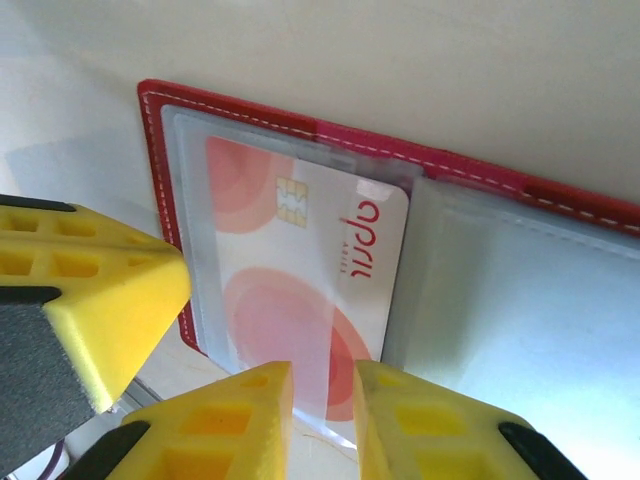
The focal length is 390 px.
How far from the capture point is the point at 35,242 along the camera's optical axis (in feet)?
0.311

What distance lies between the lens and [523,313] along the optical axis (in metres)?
0.070

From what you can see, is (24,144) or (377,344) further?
(24,144)

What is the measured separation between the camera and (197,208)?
0.115 m

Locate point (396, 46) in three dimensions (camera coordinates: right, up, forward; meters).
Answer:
(0.014, 0.035, 0.071)

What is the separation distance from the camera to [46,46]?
140 millimetres

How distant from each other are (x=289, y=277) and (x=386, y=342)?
0.030 metres

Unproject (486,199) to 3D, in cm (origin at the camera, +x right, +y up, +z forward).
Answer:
(2.9, 0.7, 6.8)

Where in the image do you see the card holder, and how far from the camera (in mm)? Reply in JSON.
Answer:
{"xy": [161, 131], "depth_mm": 111}

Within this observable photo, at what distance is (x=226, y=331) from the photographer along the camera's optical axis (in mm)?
136

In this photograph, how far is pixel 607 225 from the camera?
0.062 metres

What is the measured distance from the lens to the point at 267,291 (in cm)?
11.2

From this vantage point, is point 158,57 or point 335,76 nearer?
point 335,76

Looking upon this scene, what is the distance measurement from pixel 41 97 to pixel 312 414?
6.45 inches

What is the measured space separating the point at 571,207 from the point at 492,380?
0.125 ft

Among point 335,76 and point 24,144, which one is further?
point 24,144

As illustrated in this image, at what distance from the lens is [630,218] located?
61 mm
